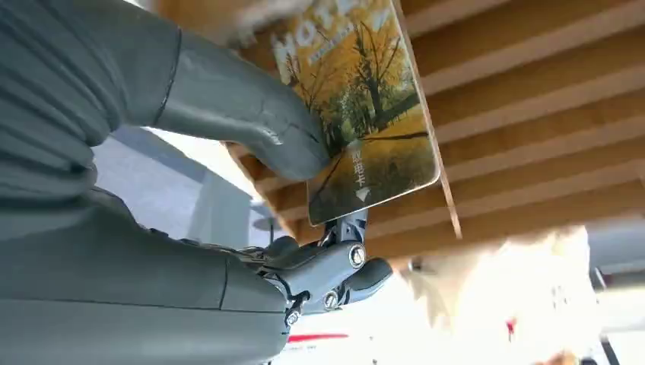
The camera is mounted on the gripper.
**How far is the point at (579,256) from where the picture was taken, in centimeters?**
approx. 81.2 cm

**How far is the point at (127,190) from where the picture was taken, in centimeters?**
approx. 195.7 cm

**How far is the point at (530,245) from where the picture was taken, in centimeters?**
approx. 72.2 cm

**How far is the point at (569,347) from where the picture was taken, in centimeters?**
approx. 72.4 cm

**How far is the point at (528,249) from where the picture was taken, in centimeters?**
approx. 71.8 cm

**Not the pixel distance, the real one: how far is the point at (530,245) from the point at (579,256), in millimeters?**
approx. 207 mm

